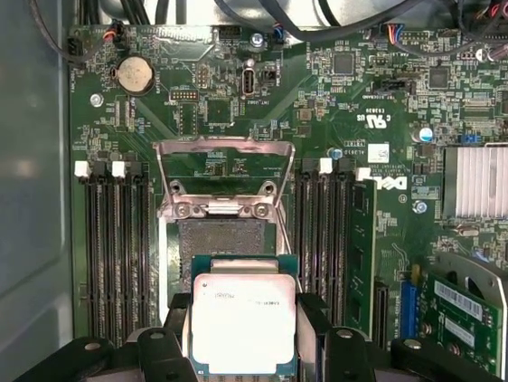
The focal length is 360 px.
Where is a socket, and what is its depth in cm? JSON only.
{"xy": [223, 241], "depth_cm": 21.4}
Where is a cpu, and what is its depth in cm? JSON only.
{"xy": [243, 324], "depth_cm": 14.8}
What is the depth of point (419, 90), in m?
0.215
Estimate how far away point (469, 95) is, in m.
0.215
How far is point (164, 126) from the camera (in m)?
0.214
